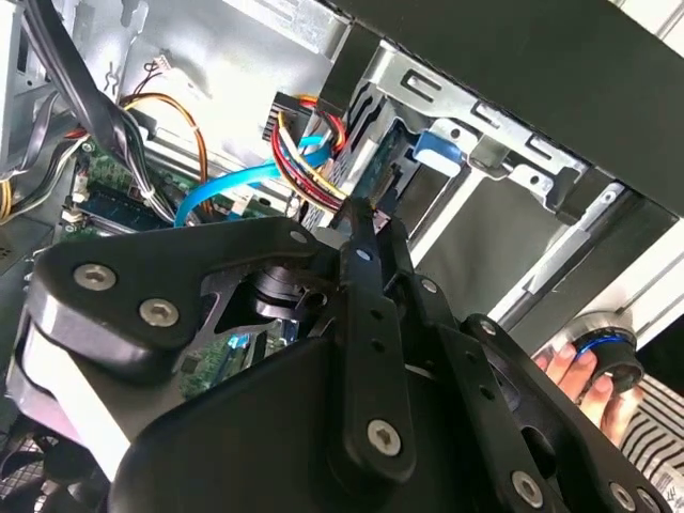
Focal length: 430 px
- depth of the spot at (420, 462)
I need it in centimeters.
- 7.0 cm.
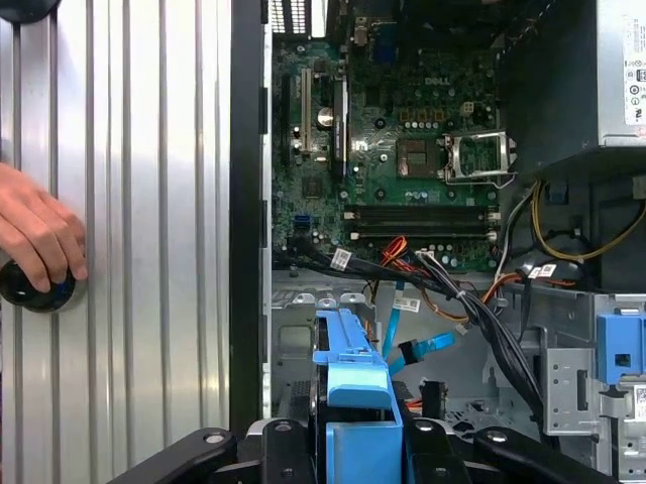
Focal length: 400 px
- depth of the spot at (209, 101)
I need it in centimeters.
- 43.9 cm.
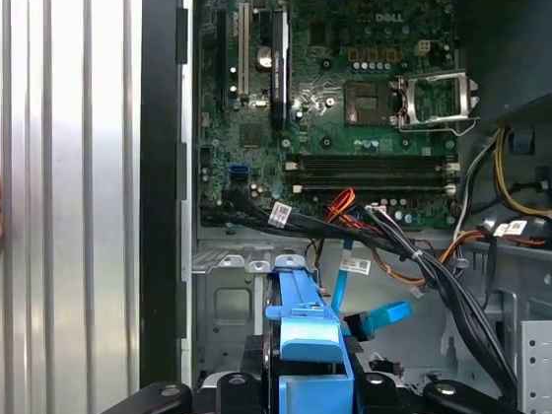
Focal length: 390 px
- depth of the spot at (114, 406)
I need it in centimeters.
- 9.7 cm.
